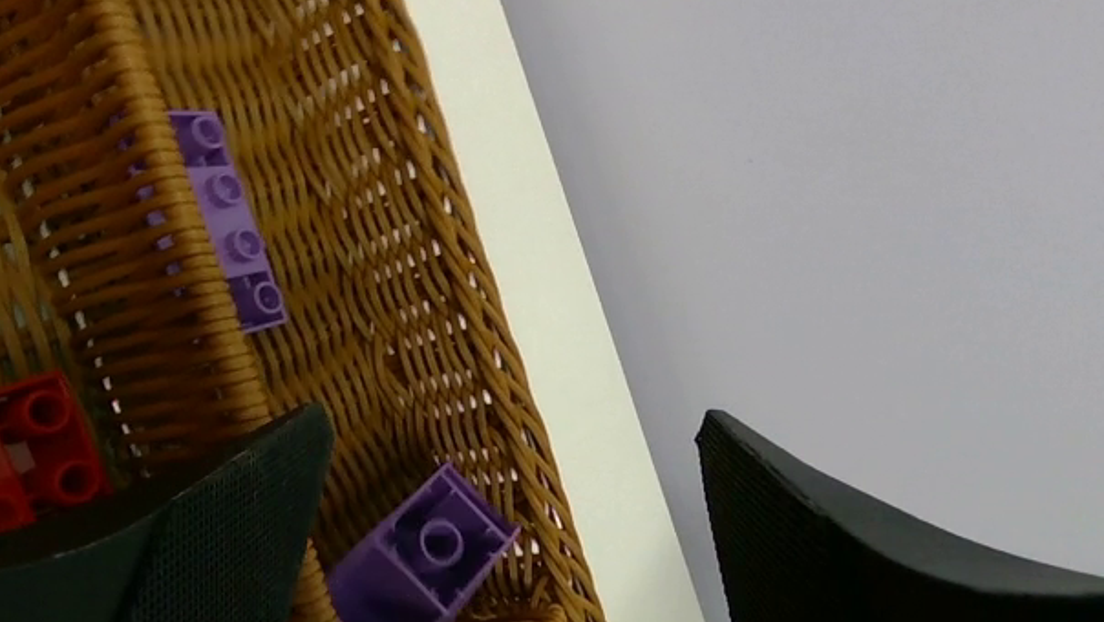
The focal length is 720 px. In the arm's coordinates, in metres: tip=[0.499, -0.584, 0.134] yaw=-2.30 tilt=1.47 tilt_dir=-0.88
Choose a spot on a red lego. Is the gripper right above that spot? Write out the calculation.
Red lego: at (21, 450)
Where the gripper would land: (234, 490)
Offset right in the image ≈ -0.058 m
Offset up in the image ≈ -0.009 m, ignoring height (the point only appears above the landing spot because of the viewpoint)
Image right, in the arm's axes = (cos(yaw), sin(yaw)) = (cos(-2.30), sin(-2.30)) = (-0.666, -0.746)
Image up, in the arm's axes = (-sin(yaw), cos(yaw)) = (0.746, -0.666)
Move = offset right * image right + offset up * image up = -0.058 * (-0.666, -0.746) + (-0.009) * (0.746, -0.666) = (0.032, 0.049) m
New position = tip + move = (0.499, -0.584) + (0.032, 0.049) = (0.531, -0.535) m
Distance to move = sqrt(0.032^2 + 0.049^2) = 0.059 m
Lined up (within 0.02 m)? 0.059 >= 0.02, so no
